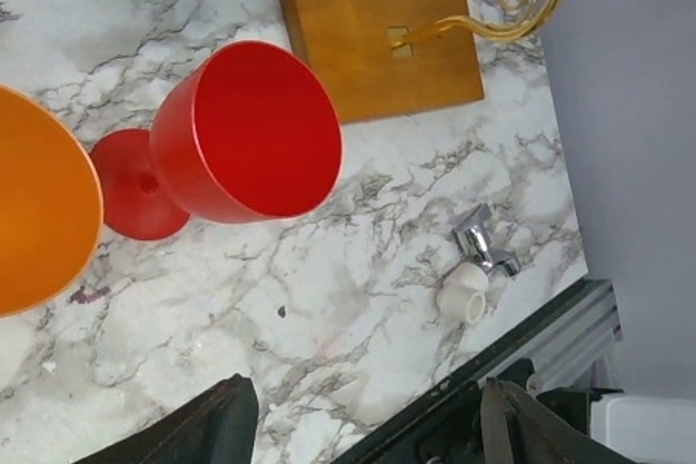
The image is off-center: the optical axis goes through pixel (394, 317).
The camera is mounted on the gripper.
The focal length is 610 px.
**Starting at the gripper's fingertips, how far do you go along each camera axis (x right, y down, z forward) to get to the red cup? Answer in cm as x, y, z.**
(-7.9, -11.3, 18.5)

